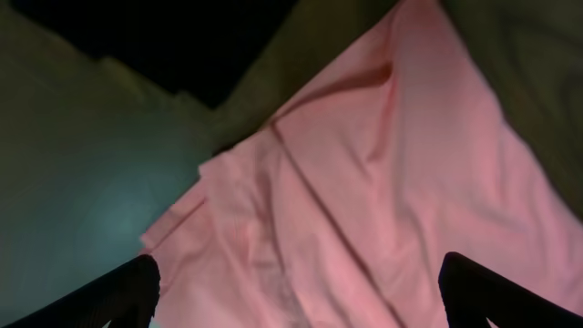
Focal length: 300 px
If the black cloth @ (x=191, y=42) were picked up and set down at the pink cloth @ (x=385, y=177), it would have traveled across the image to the right.
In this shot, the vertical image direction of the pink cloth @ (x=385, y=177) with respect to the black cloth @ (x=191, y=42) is down.
